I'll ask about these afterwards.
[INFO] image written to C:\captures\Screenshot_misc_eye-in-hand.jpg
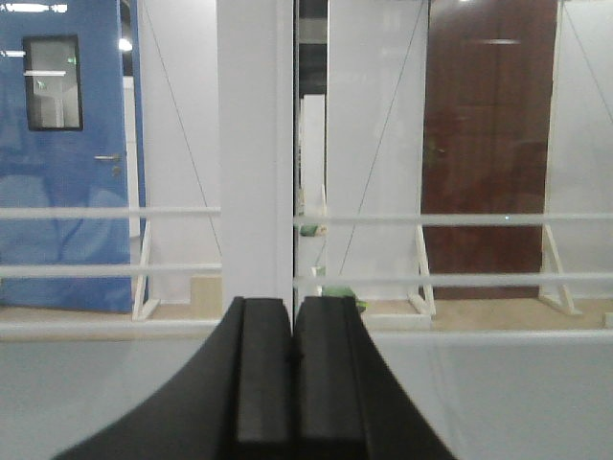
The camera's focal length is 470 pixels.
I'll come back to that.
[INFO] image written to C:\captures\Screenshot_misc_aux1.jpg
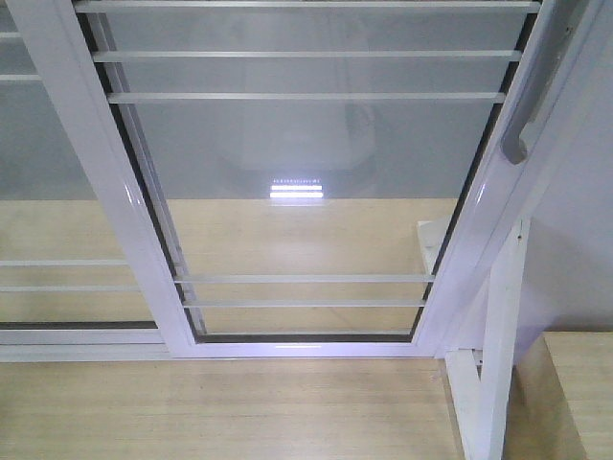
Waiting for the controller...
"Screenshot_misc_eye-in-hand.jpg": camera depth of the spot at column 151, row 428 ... 70 mm
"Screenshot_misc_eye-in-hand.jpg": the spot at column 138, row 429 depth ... 70 mm
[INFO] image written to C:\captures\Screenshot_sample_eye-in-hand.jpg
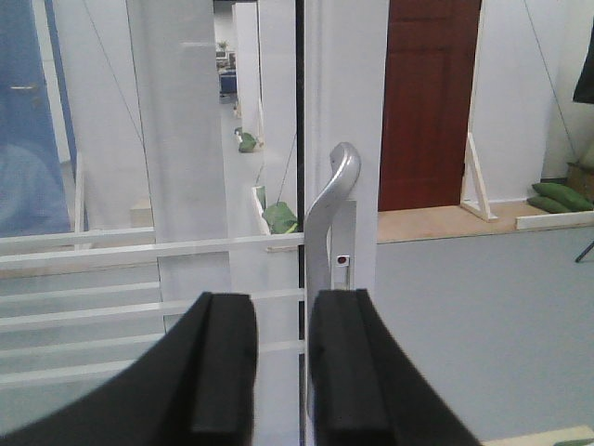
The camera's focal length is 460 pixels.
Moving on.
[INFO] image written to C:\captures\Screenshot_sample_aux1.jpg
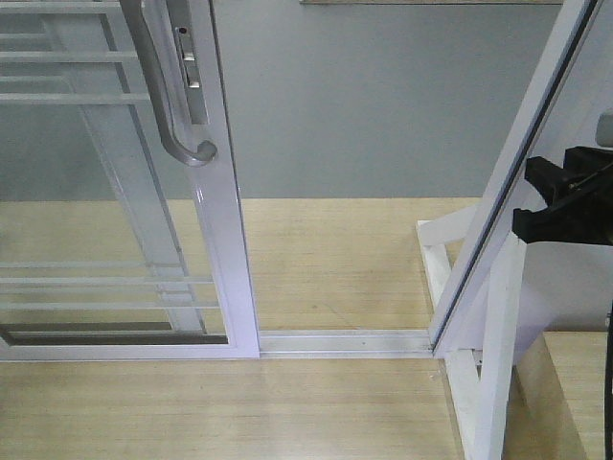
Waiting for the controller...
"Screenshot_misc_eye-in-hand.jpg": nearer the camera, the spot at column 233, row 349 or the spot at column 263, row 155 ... The spot at column 233, row 349
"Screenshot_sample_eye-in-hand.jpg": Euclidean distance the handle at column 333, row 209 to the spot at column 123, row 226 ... 234 mm
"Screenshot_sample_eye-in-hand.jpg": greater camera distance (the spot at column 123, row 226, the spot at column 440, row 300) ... The spot at column 440, row 300
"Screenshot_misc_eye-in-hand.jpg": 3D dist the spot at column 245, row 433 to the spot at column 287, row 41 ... 484 mm
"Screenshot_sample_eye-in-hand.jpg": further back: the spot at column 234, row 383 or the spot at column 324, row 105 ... The spot at column 324, row 105
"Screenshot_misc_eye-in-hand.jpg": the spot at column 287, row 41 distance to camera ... 510 mm
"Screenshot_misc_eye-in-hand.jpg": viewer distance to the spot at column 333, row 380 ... 85 mm
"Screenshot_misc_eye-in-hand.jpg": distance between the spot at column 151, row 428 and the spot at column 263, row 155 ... 454 mm
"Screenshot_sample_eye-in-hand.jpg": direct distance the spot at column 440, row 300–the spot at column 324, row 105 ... 1815 mm
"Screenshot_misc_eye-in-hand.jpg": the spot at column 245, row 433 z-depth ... 76 mm
